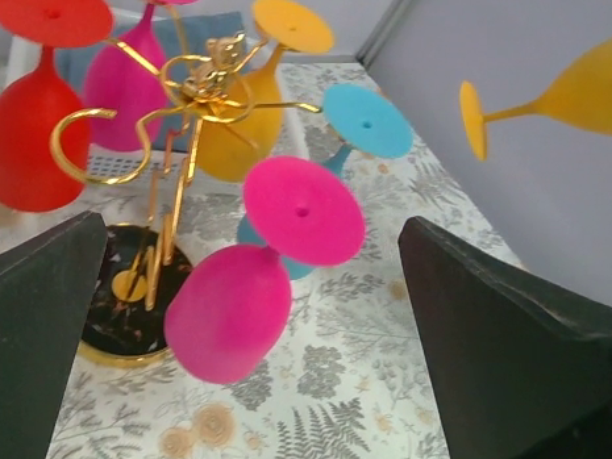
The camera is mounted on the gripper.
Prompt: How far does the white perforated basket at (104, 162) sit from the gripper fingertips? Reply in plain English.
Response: Measured at the fingertips, my distance to the white perforated basket is 445 millimetres.

